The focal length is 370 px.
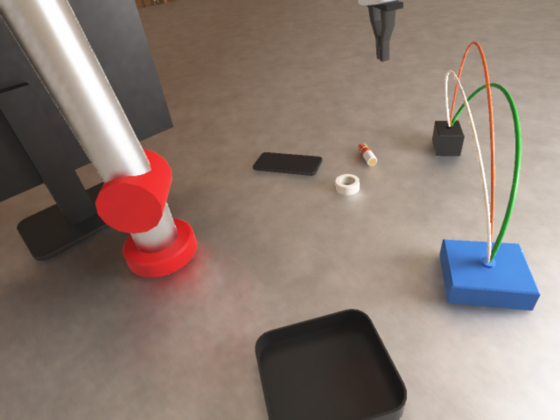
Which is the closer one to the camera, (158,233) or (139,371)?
(139,371)

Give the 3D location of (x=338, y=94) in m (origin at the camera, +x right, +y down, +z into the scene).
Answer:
(0.182, -0.359, 1.154)

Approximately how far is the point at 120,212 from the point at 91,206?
26.3 centimetres

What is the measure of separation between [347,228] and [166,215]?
1.028ft

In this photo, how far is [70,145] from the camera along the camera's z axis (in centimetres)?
70.8

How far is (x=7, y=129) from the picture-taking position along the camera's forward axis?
2.065ft

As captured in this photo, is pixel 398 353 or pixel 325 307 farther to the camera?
pixel 325 307

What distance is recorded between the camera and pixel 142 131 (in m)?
0.795

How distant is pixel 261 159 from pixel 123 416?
58.2cm

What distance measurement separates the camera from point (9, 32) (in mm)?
582

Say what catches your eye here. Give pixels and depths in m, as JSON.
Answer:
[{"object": "tray", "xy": [329, 371], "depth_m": 0.457}, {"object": "phone", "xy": [288, 164], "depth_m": 0.844}, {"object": "battery", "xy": [367, 154], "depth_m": 0.819}]

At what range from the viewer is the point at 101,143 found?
1.607 ft

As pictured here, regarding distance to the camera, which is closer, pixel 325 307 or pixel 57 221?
pixel 325 307

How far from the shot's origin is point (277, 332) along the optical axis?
485mm

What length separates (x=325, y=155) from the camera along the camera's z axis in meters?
0.873

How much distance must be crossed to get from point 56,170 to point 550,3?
2.206 meters

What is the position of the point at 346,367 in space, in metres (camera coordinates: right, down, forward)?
(0.083, 0.195, 0.459)

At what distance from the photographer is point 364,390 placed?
17.08 inches
